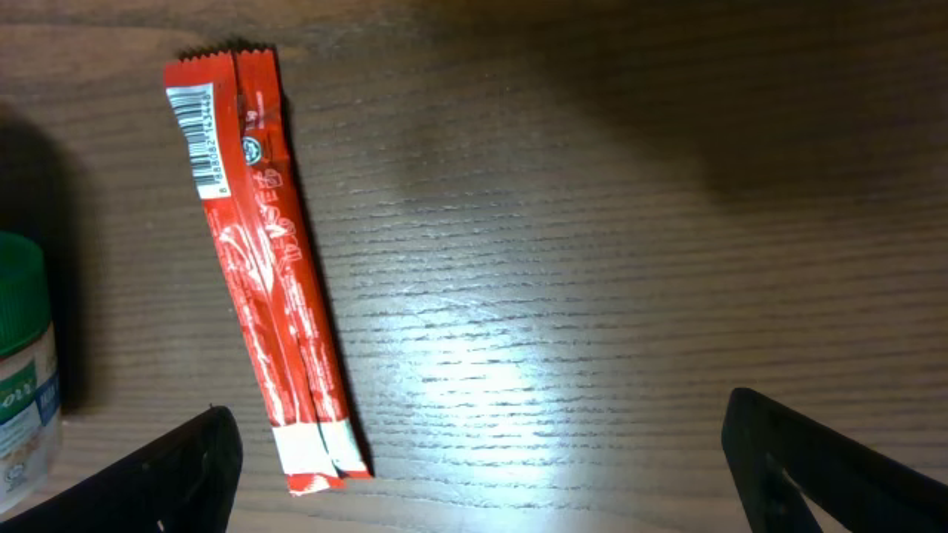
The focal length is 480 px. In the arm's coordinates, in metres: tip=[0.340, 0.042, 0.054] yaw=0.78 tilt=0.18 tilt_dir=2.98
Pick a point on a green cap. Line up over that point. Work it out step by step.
Green cap: pixel (24, 295)
Spot straight below the gripper: (492, 316)
Gap right in the picture: about -0.147 m
Gap up in the picture: about 0.008 m
Picture right, in the arm's axes = (cos(yaw), sin(yaw)) = (cos(0.78), sin(0.78)) = (0.711, 0.703)
Picture up, in the arm's axes = (-sin(yaw), cos(yaw)) = (-0.703, 0.711)
Move = gap right * picture right + gap up * picture up = -0.147 * (0.711, 0.703) + 0.008 * (-0.703, 0.711) = (-0.110, -0.098) m
Goal = tip + move = (0.340, 0.042) + (-0.110, -0.098) = (0.230, -0.056) m
Length of the move = sqrt((-0.110)^2 + (-0.098)^2) = 0.147 m
Lined up to begin with (within 0.02 m)? 0.147 >= 0.02, so no
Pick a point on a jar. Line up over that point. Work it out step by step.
Jar: pixel (31, 424)
Spot straight below the gripper: (492, 316)
Gap right in the picture: about -0.151 m
Gap up in the picture: about -0.036 m
Picture right, in the arm's axes = (cos(yaw), sin(yaw)) = (cos(0.78), sin(0.78)) = (0.711, 0.703)
Picture up, in the arm's axes = (-sin(yaw), cos(yaw)) = (-0.703, 0.711)
Move = gap right * picture right + gap up * picture up = -0.151 * (0.711, 0.703) + (-0.036) * (-0.703, 0.711) = (-0.082, -0.132) m
Goal = tip + move = (0.340, 0.042) + (-0.082, -0.132) = (0.258, -0.090) m
Length of the move = sqrt((-0.082)^2 + (-0.132)^2) = 0.155 m
Lined up to begin with (within 0.02 m)? 0.155 >= 0.02, so no
